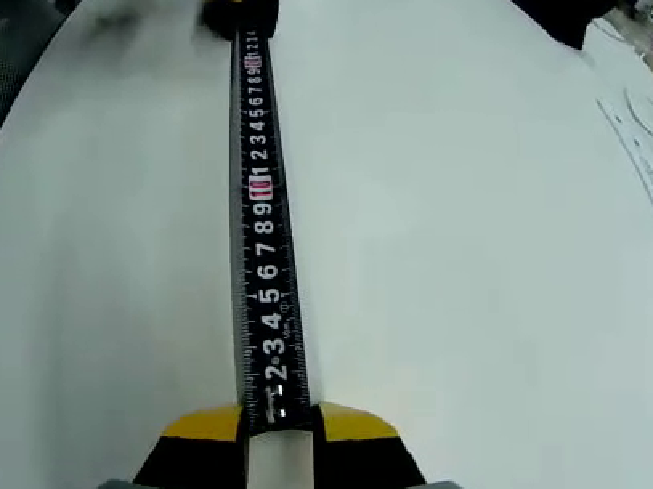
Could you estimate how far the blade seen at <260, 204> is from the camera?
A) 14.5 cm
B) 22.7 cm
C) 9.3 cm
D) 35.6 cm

A

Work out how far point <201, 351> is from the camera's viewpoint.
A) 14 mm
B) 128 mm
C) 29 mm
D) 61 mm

B

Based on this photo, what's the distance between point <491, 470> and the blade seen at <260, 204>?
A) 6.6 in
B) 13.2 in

A

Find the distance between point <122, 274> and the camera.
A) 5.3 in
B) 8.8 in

A

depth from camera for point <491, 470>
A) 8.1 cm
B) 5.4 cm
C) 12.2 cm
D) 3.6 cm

C

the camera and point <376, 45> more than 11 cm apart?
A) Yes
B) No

A

